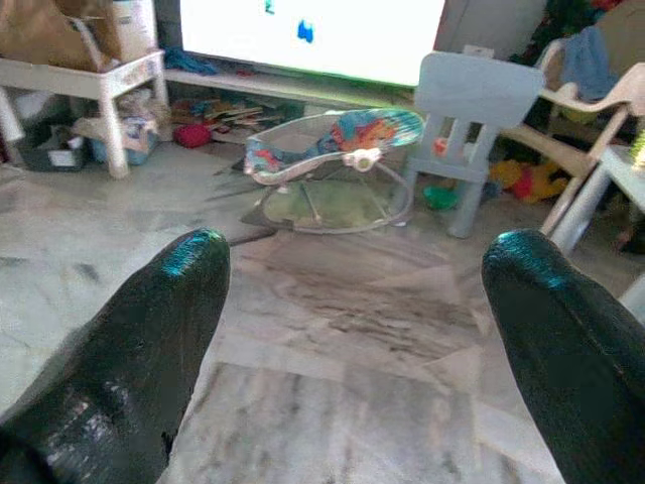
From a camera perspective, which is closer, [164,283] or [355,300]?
[164,283]

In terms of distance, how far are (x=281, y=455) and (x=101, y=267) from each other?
0.762 meters

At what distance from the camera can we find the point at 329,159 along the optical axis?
133.7cm

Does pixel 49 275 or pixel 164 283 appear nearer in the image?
pixel 164 283

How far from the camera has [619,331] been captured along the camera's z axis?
0.063 metres

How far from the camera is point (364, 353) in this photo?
1058 mm

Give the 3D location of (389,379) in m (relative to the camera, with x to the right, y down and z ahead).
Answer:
(0.164, 0.347, 1.003)

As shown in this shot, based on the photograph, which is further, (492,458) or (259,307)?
(259,307)

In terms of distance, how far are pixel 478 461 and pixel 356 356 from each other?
35.0 centimetres

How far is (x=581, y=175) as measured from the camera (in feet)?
4.651

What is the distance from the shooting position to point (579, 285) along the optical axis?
71 mm

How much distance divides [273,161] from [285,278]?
1.537 ft

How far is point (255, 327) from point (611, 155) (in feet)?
3.790

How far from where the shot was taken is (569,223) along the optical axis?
1.351 metres

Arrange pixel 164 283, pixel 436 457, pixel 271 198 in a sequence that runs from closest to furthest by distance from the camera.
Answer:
pixel 164 283 → pixel 436 457 → pixel 271 198

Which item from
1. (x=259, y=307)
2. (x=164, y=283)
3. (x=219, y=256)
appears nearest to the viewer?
(x=164, y=283)

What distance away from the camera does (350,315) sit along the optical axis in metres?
1.160

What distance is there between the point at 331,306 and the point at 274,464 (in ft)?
1.510

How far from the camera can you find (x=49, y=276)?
1.144 m

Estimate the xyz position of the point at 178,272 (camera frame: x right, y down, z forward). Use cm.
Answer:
(-2.7, 0.7, 7.8)

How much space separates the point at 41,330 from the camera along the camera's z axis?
3.280ft

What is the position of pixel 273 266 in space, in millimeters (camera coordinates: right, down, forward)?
(-155, 89, 1289)

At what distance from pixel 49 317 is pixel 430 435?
972mm
